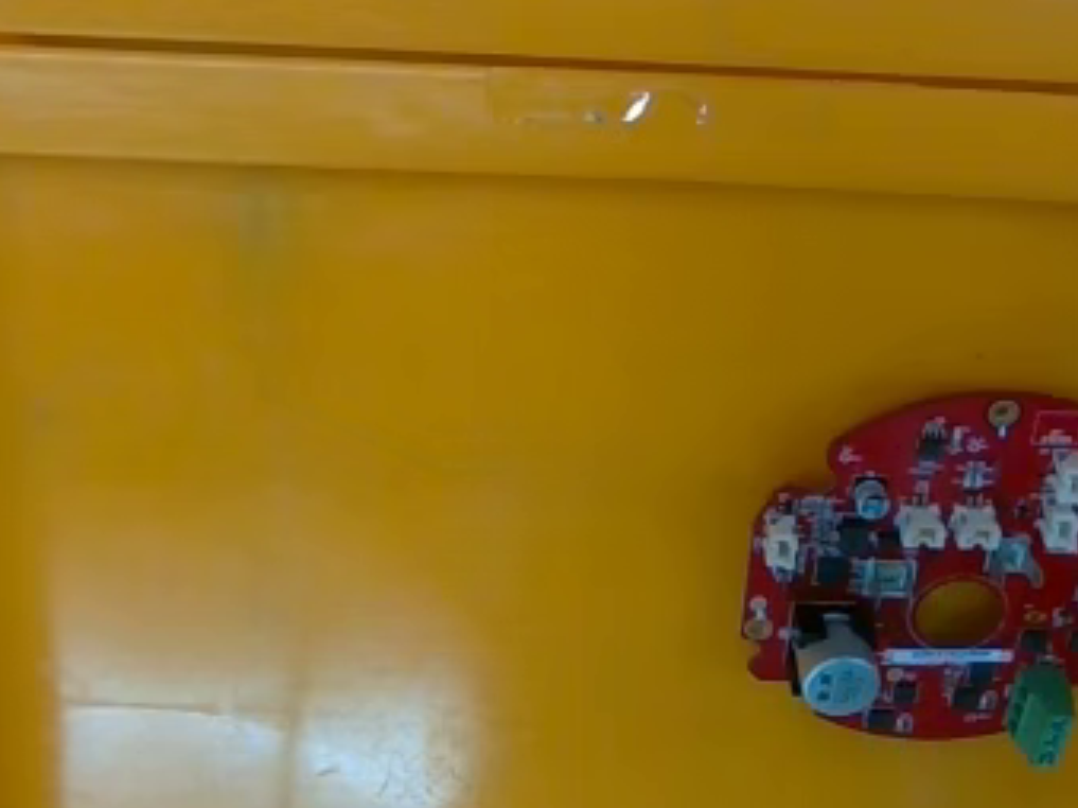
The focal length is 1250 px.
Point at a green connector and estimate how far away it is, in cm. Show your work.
Position in the image: (1041, 710)
Edge pixels: (1039, 663), (1039, 765)
Span in pixels = 765 − 663 = 102 px
Physical span ≈ 2.1 cm
Depth = focal length × physical span ÷ span in pixels = 1250 × 2.1 ÷ 102 = 25.7 cm
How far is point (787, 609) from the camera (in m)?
0.265
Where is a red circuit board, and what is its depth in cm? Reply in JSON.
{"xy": [850, 536], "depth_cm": 25.4}
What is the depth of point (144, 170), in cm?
23.8
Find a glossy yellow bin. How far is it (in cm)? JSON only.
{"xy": [357, 84], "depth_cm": 17.2}
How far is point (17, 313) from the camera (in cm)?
25.0
